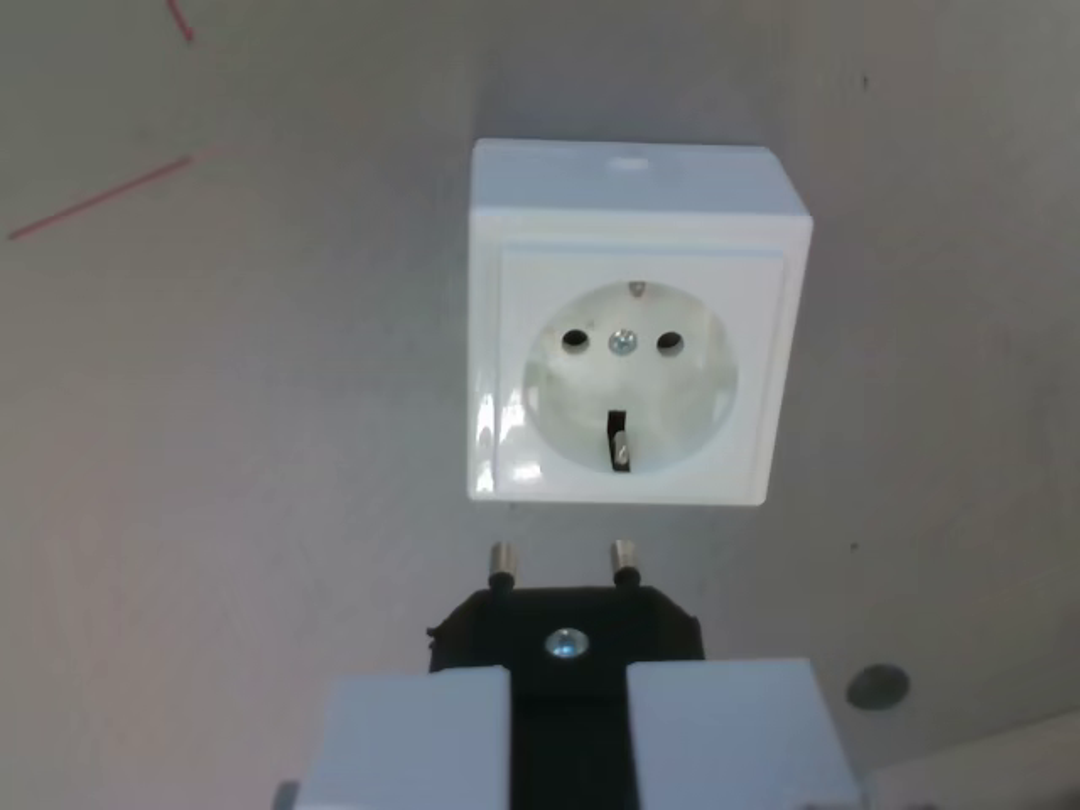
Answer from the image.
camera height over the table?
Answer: ~22.4 cm
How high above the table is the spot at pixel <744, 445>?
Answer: ~5.3 cm
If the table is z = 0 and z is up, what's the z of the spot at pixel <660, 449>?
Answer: ~4.8 cm
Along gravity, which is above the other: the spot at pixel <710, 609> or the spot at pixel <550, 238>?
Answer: the spot at pixel <550, 238>
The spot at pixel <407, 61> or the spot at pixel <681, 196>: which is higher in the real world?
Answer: the spot at pixel <681, 196>
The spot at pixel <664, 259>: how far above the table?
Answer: ~5.3 cm
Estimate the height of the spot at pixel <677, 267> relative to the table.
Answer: ~5.3 cm
